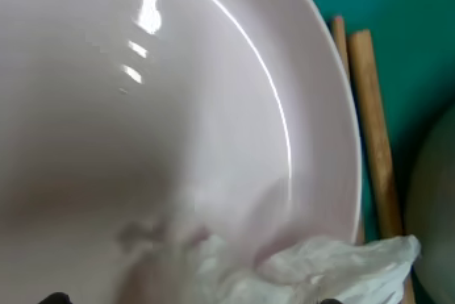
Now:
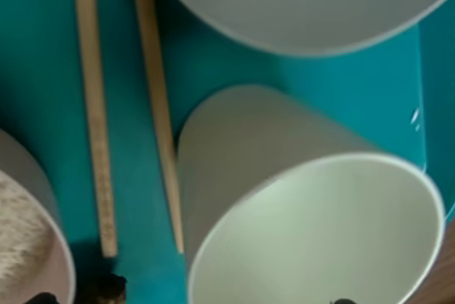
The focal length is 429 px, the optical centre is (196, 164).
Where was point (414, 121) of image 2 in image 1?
out of view
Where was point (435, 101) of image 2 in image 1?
out of view
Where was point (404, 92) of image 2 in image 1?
out of view
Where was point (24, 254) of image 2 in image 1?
out of view
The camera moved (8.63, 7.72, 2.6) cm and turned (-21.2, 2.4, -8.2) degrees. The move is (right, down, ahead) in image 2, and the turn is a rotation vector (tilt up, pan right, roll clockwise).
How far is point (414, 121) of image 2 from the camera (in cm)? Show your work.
In image 1: out of view, so can't triangulate
Depth ~ 20.8 cm
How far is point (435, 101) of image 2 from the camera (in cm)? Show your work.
In image 1: out of view, so can't triangulate
Depth ~ 19.9 cm
